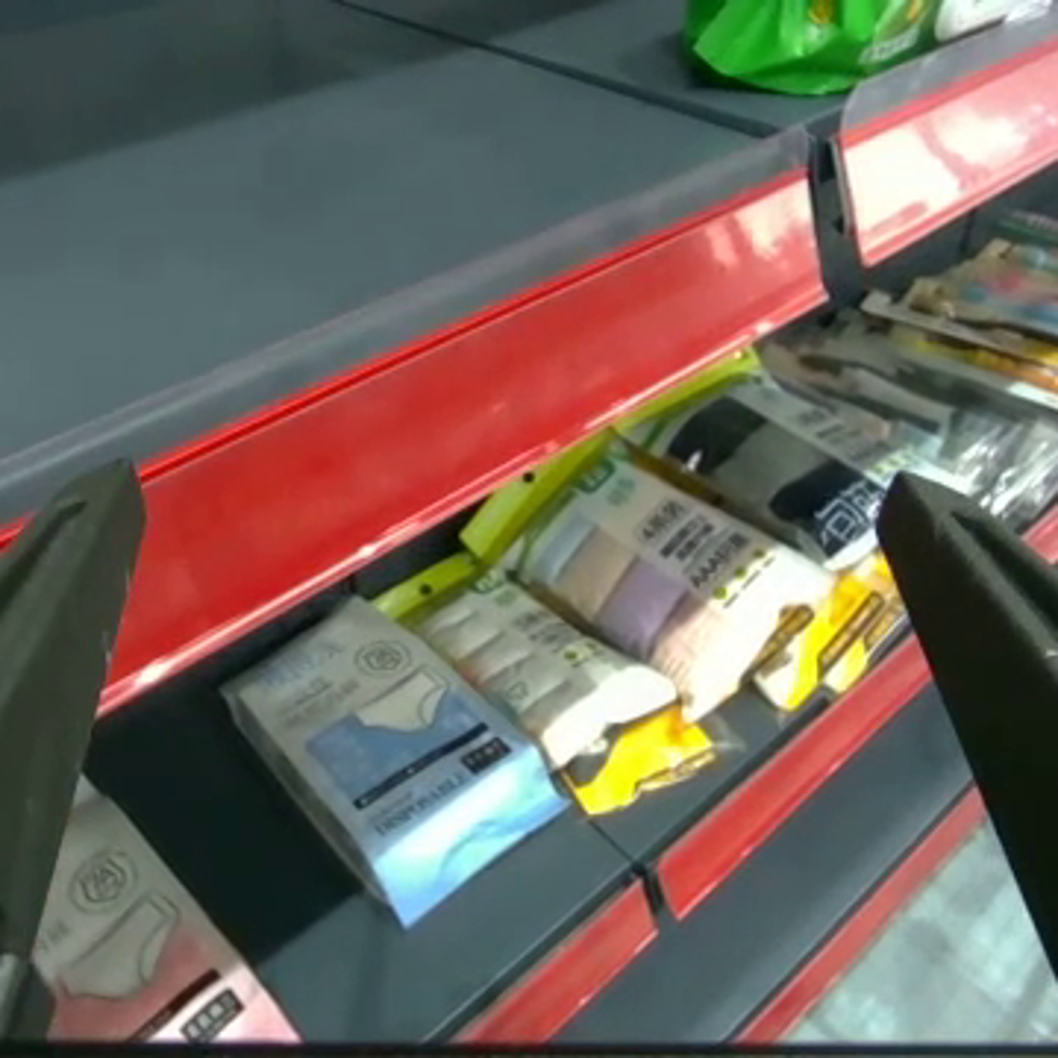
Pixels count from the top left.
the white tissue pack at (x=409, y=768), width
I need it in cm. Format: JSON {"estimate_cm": 12.5}
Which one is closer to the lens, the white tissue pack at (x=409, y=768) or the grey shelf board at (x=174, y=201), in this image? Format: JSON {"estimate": "grey shelf board"}
